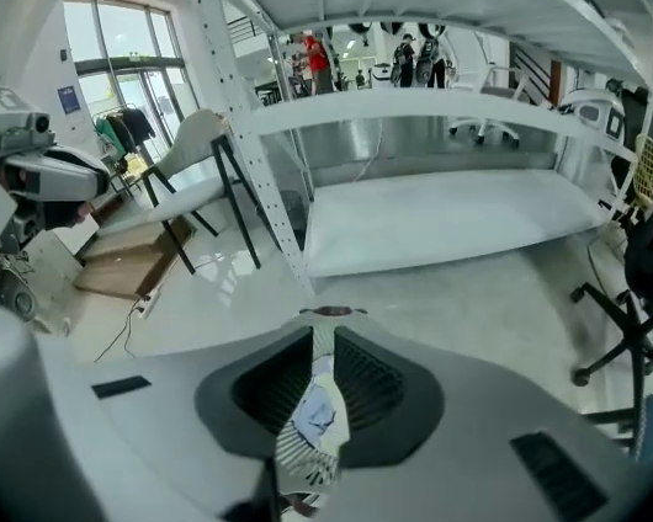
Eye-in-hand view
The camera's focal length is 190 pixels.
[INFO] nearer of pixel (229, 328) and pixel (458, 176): pixel (229, 328)
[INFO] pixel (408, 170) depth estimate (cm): 96.1
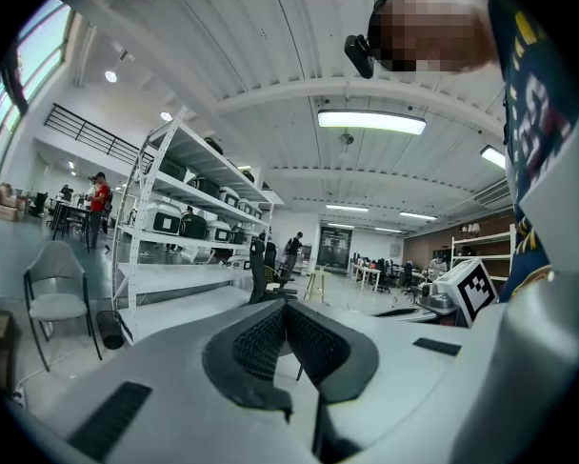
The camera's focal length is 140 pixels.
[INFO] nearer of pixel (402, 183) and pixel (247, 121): pixel (247, 121)
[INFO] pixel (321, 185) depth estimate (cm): 387.7
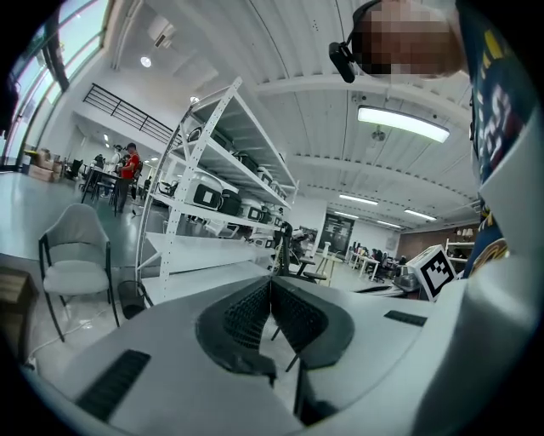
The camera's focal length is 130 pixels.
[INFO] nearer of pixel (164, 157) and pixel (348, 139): pixel (164, 157)
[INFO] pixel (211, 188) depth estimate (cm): 96.0
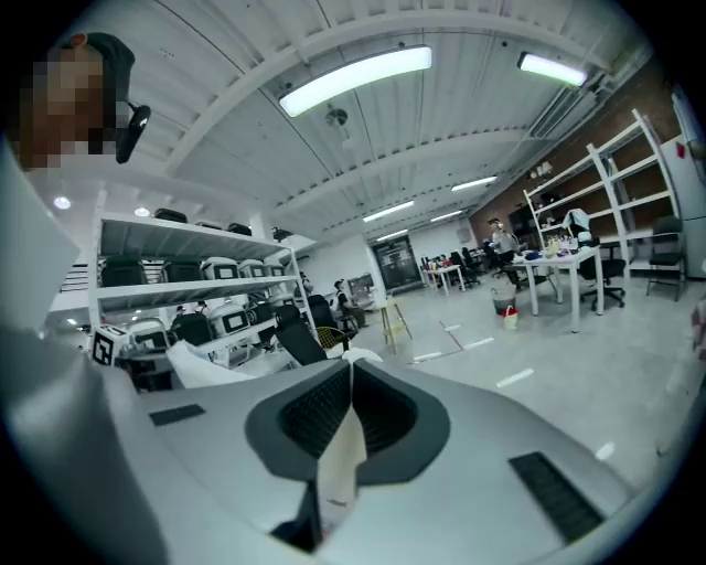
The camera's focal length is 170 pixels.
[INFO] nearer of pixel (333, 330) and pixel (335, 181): pixel (333, 330)
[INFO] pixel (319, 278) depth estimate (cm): 540.2
